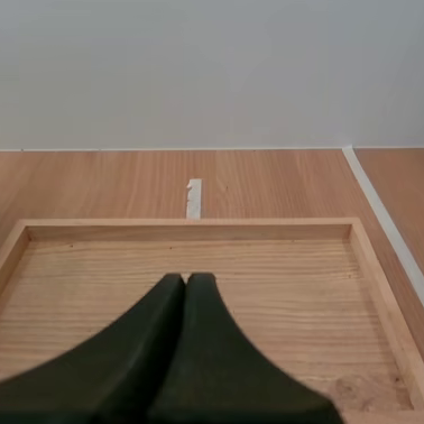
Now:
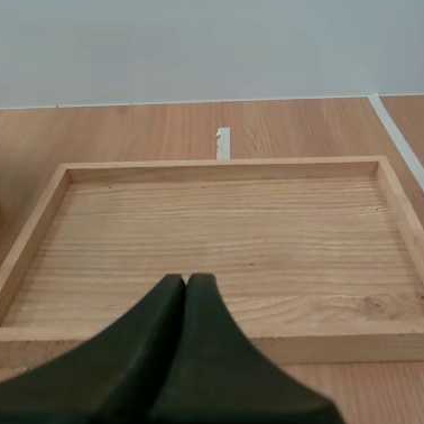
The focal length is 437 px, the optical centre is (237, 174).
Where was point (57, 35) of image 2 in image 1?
[25, 78]
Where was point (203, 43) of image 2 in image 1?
[177, 92]
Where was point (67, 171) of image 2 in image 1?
[26, 227]
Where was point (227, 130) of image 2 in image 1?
[198, 182]
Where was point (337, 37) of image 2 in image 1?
[311, 91]
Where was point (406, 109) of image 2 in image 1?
[380, 163]
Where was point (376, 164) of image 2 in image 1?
[349, 227]
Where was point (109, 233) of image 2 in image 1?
[67, 301]
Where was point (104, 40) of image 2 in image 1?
[74, 86]
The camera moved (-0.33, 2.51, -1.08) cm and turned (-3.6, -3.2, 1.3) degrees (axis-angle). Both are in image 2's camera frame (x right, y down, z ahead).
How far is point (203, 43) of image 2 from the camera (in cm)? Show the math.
In image 1: (177, 92)
Lens distortion: small
Without the rotation = (177, 92) rotated by (3.6, 3.2, -1.3) degrees = (199, 65)
Disparity in y = 65 - 43 = 22 px
Pixels from centre = 65 - 174 = -109 px
Depth = (focal length × move down - pixels from centre × move ahead) / disparity = (437 × 2.51 - (-109) × (-1.08)) / 22 = (1096.87 - 117.72) / 22 = 979.15 / 22 = 44.5 cm
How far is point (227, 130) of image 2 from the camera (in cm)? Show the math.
In image 1: (198, 182)
Lens distortion: small
Without the rotation = (198, 182) rotated by (3.6, 3.2, -1.3) degrees = (222, 155)
Disparity in y = 155 - 130 = 25 px
Pixels from centre = 155 - 174 = -19 px
Depth = (focal length × move down - pixels from centre × move ahead) / disparity = (437 × 2.51 - (-19) × (-1.08)) / 25 = (1096.87 - 20.52) / 25 = 1076.35 / 25 = 43.1 cm
